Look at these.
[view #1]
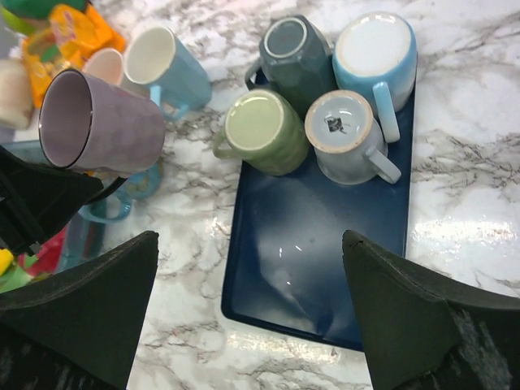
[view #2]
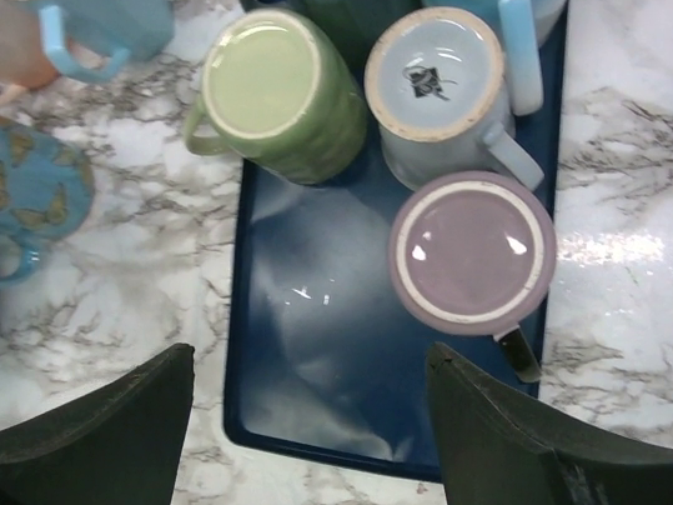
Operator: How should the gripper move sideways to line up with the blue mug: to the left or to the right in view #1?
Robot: right
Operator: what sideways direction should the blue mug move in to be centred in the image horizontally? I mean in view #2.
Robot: right
